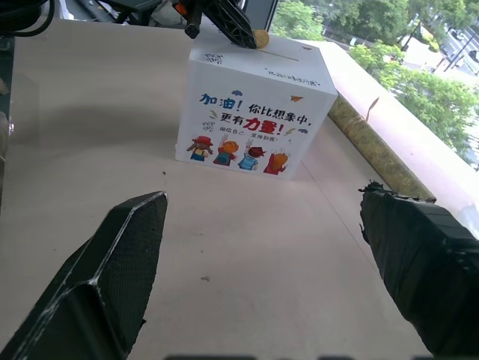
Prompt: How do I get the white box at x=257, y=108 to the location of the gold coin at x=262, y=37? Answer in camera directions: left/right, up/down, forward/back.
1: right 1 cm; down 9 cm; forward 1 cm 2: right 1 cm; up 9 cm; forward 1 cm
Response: 2

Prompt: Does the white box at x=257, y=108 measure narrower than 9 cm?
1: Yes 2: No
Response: 2

